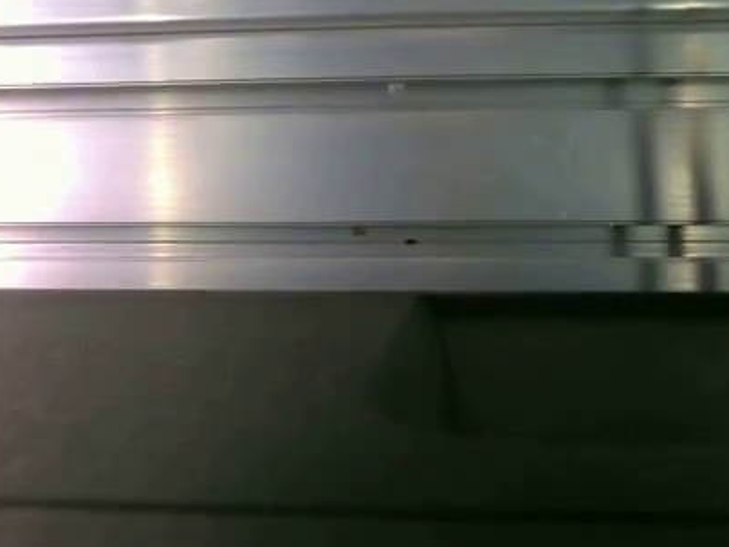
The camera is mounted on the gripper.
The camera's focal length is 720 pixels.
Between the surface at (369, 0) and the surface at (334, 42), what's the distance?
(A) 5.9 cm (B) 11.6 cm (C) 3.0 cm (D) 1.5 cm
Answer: D
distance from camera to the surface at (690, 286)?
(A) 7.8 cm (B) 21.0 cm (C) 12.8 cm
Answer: B
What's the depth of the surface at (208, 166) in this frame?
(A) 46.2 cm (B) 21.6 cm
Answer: B
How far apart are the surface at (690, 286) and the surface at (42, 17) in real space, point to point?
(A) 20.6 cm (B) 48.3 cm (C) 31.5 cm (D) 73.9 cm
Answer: A
